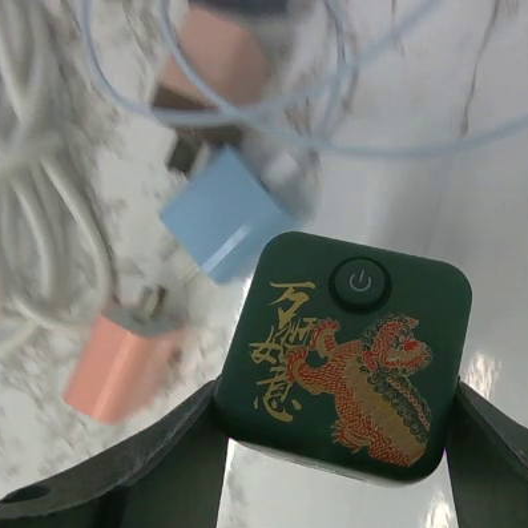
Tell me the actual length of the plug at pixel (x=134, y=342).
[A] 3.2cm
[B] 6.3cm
B

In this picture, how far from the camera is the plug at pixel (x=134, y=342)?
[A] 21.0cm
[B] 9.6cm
A

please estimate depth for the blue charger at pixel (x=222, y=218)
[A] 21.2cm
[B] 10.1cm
A

